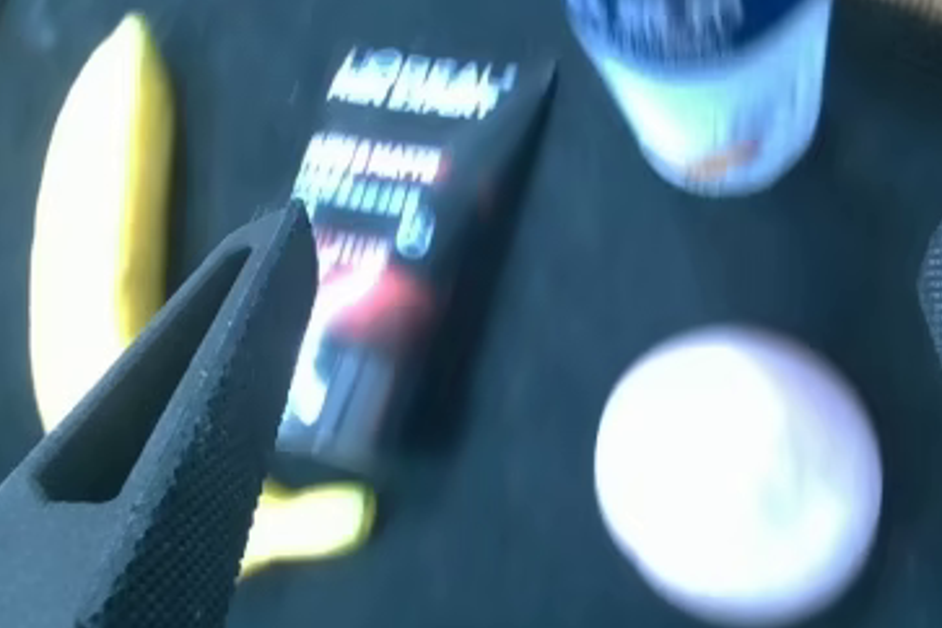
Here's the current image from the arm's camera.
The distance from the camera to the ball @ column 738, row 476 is 7.4 inches.
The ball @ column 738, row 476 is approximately 2.6 inches in width.
